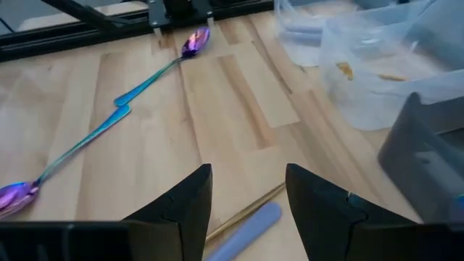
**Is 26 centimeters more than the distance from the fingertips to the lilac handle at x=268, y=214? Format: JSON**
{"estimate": true}

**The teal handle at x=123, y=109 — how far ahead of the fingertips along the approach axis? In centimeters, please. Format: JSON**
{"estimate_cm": 22.7}

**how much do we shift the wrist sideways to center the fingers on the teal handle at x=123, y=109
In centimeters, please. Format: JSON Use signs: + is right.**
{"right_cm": -16.3}

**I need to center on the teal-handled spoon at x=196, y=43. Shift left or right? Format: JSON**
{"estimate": "left"}

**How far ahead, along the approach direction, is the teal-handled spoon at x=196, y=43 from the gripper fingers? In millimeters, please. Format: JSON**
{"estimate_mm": 325}

